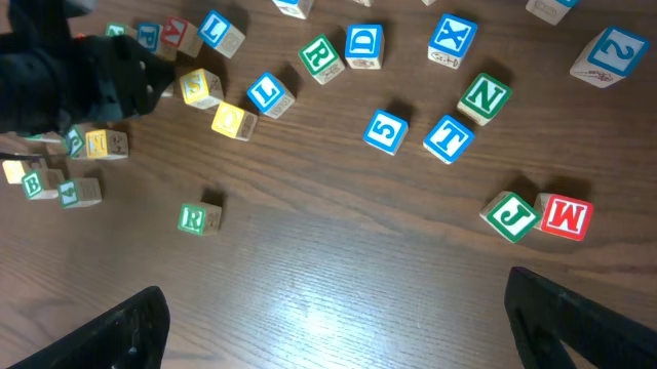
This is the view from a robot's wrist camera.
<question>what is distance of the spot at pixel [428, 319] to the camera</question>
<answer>Close to 310 millimeters.</answer>
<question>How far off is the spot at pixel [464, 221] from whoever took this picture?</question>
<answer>Depth: 301 millimeters.</answer>
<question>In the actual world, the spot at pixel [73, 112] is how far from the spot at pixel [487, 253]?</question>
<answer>Around 365 millimeters.</answer>
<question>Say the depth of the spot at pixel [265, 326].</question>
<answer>356 millimeters, roughly.</answer>
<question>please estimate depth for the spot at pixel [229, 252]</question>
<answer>Looks like 368 millimeters.</answer>
